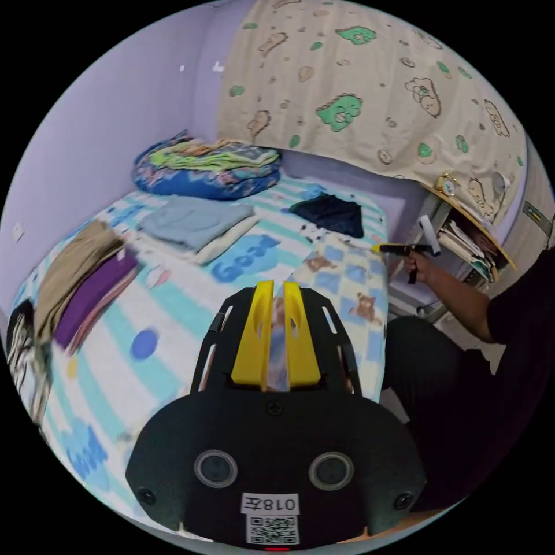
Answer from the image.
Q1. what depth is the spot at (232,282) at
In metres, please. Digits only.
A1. 0.51

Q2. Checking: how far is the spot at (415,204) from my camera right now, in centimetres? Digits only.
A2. 93

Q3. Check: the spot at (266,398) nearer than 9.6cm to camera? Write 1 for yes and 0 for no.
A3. 1

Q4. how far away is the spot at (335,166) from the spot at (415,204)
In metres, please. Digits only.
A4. 0.72

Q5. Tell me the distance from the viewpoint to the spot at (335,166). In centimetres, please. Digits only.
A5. 107

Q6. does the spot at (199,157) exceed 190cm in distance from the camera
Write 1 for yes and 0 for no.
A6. 0

